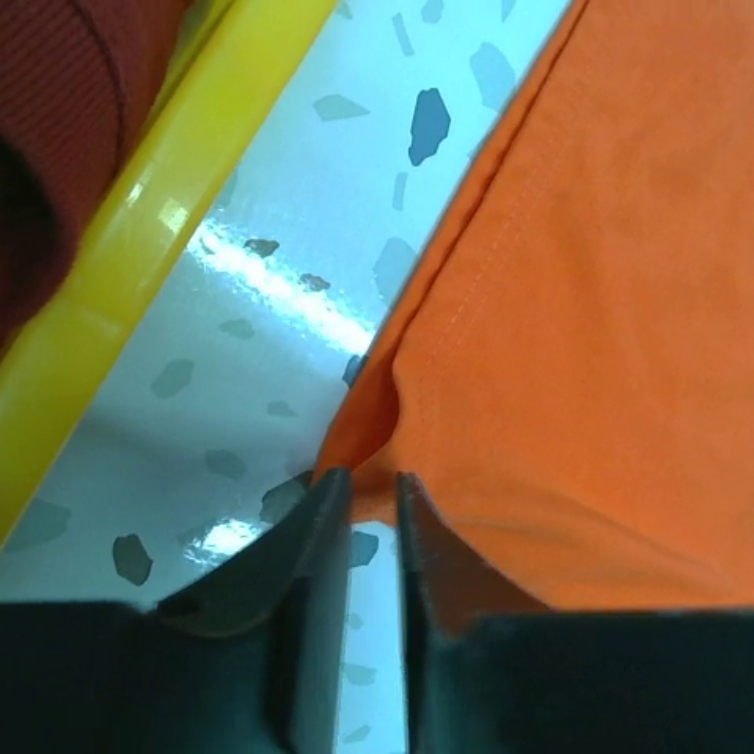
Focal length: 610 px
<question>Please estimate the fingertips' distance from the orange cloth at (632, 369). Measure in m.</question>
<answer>0.122 meters</answer>
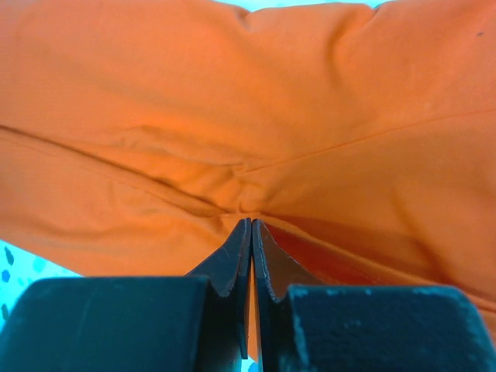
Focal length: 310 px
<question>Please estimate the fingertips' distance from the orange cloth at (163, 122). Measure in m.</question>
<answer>0.103 meters</answer>
